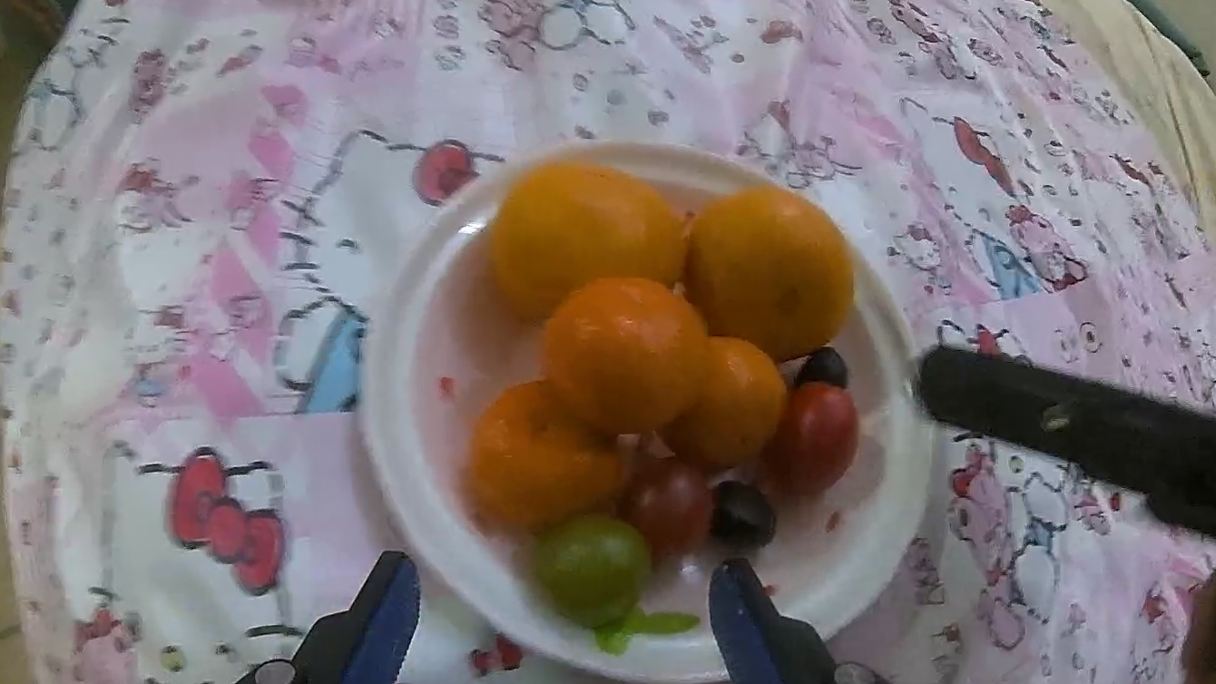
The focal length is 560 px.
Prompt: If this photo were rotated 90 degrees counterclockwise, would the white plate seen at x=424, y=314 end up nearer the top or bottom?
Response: bottom

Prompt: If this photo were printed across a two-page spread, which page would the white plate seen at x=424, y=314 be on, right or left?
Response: left

